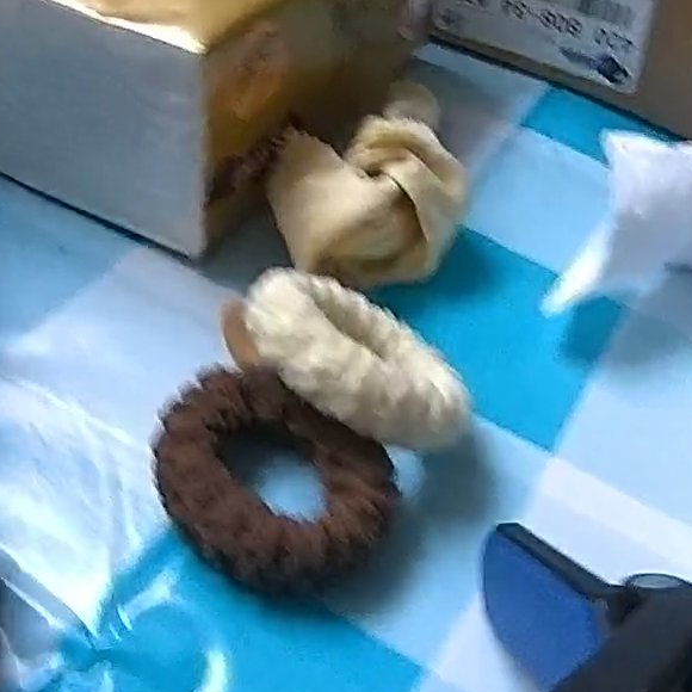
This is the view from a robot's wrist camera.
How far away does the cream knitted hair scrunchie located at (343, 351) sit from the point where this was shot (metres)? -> It's roughly 0.156 metres from the lens.
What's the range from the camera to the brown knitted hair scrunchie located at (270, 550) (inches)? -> Depth: 5.8 inches.
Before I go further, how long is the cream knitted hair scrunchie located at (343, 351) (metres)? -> close to 0.048 metres
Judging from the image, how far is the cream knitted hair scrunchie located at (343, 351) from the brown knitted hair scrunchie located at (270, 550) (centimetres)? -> Close to 3.7 centimetres.
